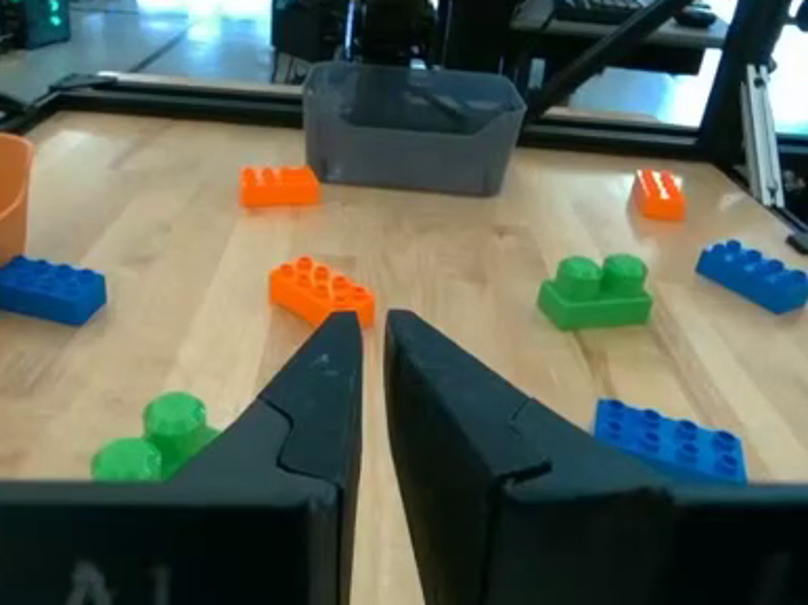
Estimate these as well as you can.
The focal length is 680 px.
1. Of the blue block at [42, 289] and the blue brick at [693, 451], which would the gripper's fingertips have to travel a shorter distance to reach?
the blue brick
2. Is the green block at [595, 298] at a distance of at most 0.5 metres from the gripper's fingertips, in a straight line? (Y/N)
Y
